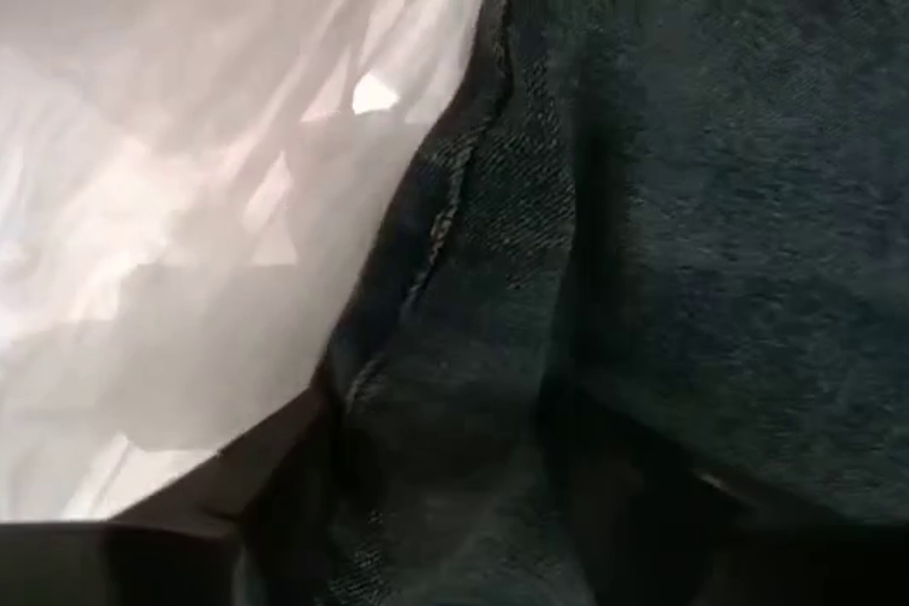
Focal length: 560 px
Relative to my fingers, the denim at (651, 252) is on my right.
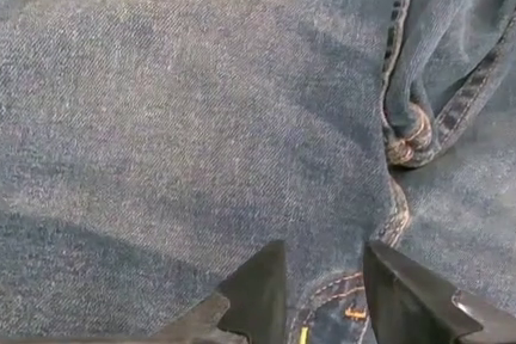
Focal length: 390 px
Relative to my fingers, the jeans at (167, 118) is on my left.
